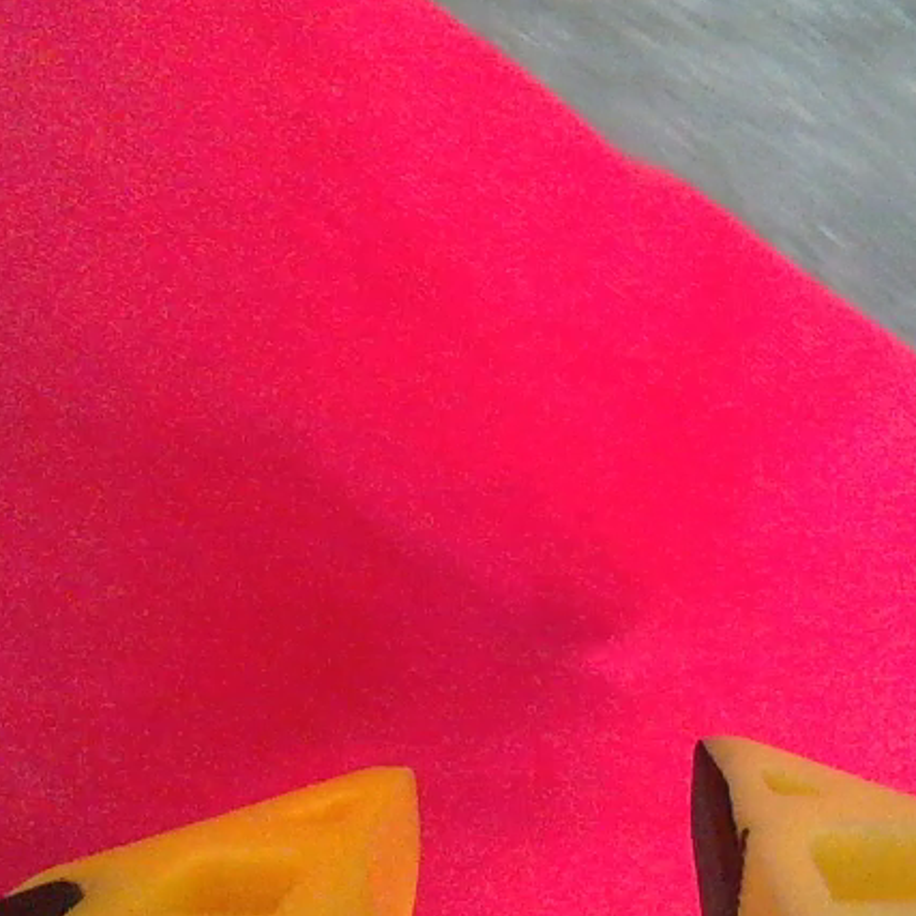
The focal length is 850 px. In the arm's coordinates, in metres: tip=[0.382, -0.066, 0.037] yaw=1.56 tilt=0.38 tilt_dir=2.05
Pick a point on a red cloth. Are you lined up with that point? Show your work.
Red cloth: pixel (335, 421)
Spot straight below the gripper: (505, 697)
Offset right in the picture ≈ -0.018 m
Offset up in the picture ≈ 0.038 m
Picture right, in the arm's axes = (cos(yaw), sin(yaw)) = (cos(1.56), sin(1.56)) = (0.011, 1.000)
Picture up, in the arm's axes = (-sin(yaw), cos(yaw)) = (-1.000, 0.011)
Move = offset right × picture right + offset up × picture up = -0.018 × (0.011, 1.000) + 0.038 × (-1.000, 0.011) = (-0.038, -0.018) m
Goal = tip + move = (0.382, -0.066) + (-0.038, -0.018) = (0.344, -0.084) m
Length of the move = √((-0.038)² + (-0.018)²) = 0.042 m
Lined up (within 0.02 m)? 0.042 ≥ 0.02, so no
